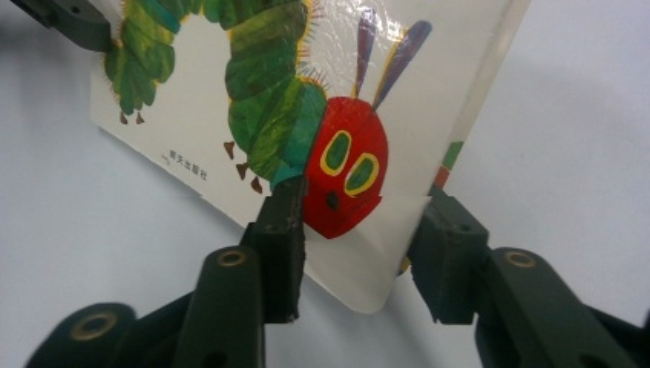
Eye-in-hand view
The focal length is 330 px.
1. How far into the scene is the book at pixel (253, 100), counting from the camera?
97 millimetres
2. What's the z-distance of pixel (315, 341) from the camera?
124 millimetres
3. Check the photo: how much farther is pixel (607, 258) than pixel (313, 177)?
31 millimetres
4. what is distance between pixel (235, 45) and the book at pixel (253, 100)
17 millimetres
5. closer to camera: pixel (235, 45) or pixel (606, 131)?
pixel (235, 45)
6. Next: depth of pixel (49, 192) minus depth of pixel (187, 149).
47 millimetres
